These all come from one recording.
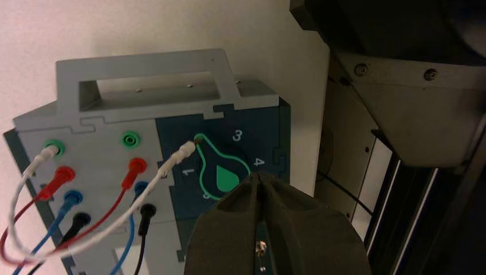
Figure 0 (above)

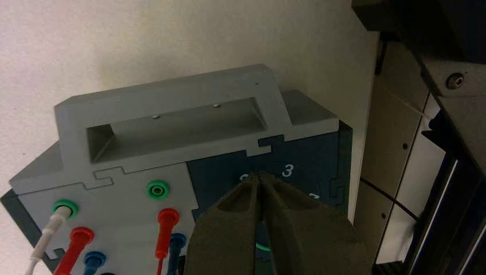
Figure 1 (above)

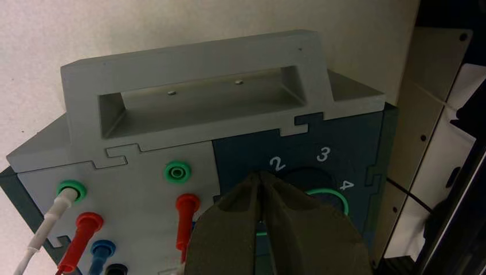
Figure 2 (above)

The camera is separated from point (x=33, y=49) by 0.174 m.
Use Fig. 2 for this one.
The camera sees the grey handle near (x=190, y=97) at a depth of 0.170 m.
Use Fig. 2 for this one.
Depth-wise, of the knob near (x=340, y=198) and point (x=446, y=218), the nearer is the knob near (x=340, y=198).
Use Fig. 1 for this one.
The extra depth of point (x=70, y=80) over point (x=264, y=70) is 0.062 m.
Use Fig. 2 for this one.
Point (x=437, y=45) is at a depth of 0.344 m.
